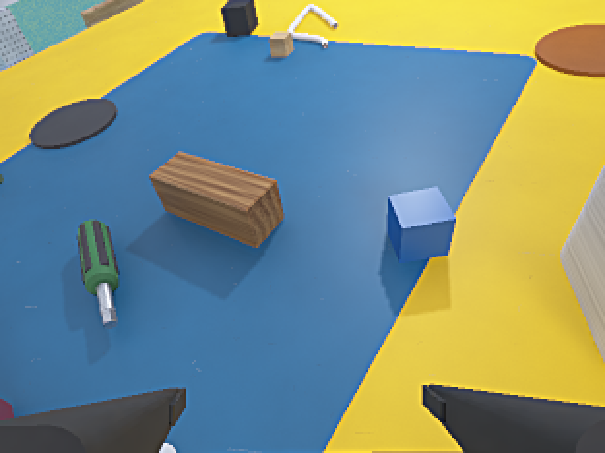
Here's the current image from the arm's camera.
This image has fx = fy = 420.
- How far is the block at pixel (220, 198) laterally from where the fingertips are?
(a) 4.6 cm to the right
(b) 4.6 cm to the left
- (b) 4.6 cm to the left
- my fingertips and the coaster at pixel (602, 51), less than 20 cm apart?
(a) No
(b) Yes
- (a) No
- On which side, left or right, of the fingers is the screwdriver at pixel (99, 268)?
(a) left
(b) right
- (a) left
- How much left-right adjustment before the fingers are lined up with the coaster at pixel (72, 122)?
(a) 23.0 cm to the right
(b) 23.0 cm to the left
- (b) 23.0 cm to the left
